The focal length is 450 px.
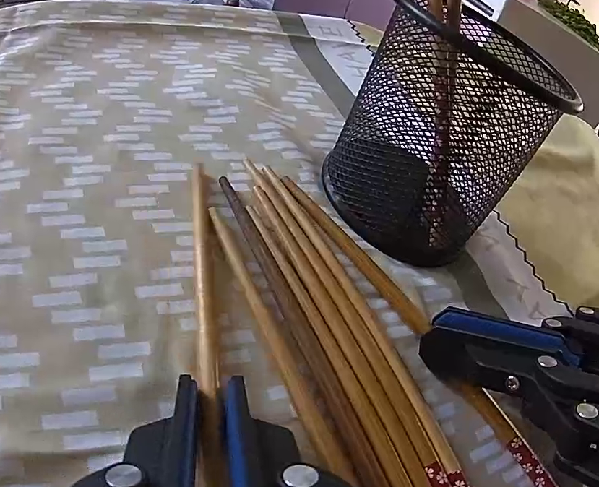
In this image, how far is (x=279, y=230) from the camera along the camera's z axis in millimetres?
175

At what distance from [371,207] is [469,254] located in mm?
65

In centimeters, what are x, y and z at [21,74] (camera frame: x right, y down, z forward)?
(-14.3, -9.5, 19.2)

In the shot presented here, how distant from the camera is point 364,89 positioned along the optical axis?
0.590 ft

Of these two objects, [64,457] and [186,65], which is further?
[186,65]

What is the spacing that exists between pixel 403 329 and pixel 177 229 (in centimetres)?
9.4

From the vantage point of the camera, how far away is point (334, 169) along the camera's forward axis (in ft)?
0.658

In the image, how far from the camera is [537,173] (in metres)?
0.316

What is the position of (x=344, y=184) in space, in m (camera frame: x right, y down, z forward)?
(0.020, -0.026, 0.194)

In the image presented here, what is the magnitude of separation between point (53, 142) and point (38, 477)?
0.138 meters

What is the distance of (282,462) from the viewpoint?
0.285ft

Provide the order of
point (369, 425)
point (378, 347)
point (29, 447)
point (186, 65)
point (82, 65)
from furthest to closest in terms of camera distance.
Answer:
point (186, 65)
point (82, 65)
point (378, 347)
point (369, 425)
point (29, 447)

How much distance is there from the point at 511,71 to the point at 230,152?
0.127 metres

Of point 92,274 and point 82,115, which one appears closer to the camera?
point 92,274

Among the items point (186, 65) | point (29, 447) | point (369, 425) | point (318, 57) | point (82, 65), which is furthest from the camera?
point (318, 57)

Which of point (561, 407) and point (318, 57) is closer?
point (561, 407)

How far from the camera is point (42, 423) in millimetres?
100

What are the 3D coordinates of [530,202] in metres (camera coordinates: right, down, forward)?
(0.163, -0.030, 0.280)

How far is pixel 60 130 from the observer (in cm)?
17.5

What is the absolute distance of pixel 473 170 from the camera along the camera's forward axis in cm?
16.0

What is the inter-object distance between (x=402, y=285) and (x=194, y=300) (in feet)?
0.282

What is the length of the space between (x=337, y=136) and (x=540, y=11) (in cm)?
74.9

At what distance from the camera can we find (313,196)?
200mm
